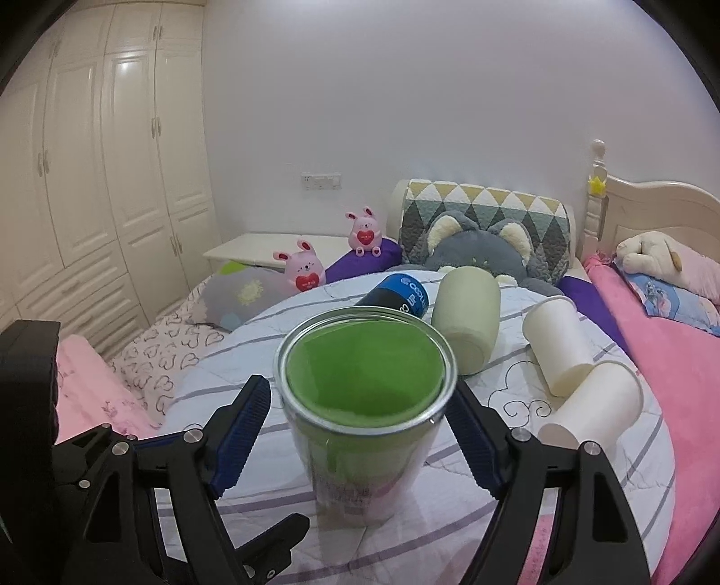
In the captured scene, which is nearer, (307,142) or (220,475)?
(220,475)

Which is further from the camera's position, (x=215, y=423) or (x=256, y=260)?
(x=256, y=260)

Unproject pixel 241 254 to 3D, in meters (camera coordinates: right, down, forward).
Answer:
(-0.586, -0.280, 1.326)

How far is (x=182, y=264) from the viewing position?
1.57 metres

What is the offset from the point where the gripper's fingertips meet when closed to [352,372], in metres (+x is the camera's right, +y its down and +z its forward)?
(-0.002, -0.008, -0.006)

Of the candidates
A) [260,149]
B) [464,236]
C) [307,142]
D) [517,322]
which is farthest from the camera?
[260,149]

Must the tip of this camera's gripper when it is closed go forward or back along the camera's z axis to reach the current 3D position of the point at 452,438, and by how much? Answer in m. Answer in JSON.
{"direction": "forward", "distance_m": 0.065}

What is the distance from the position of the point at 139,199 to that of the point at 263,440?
1.70 metres

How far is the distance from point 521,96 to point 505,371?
109.4cm

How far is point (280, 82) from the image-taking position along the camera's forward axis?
1.04 m

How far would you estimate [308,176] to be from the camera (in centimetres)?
129.6

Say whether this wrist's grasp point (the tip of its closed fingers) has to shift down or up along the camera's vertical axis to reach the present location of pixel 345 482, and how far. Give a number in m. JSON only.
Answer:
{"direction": "down", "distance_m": 0.032}

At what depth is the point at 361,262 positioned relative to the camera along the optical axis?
2.791 feet

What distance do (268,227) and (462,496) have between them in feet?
5.50

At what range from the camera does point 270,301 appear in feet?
3.23

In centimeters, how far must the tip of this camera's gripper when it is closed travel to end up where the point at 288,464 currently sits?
10.9

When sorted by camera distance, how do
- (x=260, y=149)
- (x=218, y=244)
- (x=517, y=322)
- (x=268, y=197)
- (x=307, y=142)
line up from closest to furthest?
(x=517, y=322) < (x=307, y=142) < (x=260, y=149) < (x=268, y=197) < (x=218, y=244)

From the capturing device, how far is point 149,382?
0.79m

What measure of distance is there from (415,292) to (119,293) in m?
1.68

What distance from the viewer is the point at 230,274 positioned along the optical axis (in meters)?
1.15

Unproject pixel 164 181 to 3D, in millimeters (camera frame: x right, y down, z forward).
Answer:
(-1171, -778, 1273)

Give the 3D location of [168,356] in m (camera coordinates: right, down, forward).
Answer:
(-0.745, 0.192, 0.918)

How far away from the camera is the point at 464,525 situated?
0.13 meters

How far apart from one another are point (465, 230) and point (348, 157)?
2.210 ft

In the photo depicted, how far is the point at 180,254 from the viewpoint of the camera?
153.7 cm

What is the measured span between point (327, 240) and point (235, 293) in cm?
56.6

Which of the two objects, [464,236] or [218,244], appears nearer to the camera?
[464,236]
